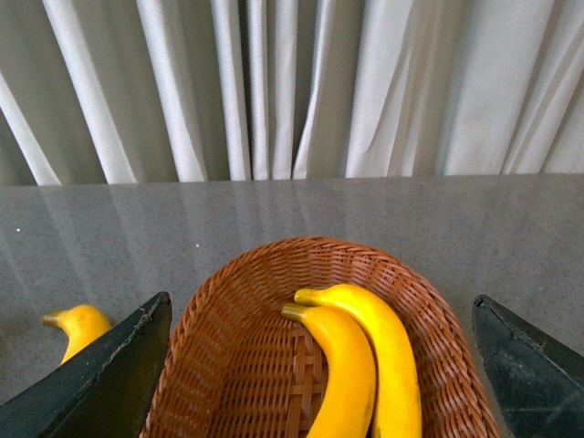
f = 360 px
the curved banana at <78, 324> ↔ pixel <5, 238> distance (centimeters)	29.8
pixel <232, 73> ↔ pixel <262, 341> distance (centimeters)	42.0
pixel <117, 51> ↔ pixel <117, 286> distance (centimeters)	38.6
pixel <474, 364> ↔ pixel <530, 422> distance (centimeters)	22.3
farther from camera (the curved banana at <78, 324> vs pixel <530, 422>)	curved banana at <78, 324>
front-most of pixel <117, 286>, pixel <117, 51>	pixel <117, 286>
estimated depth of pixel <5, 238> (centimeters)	54.0
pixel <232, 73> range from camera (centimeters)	57.3
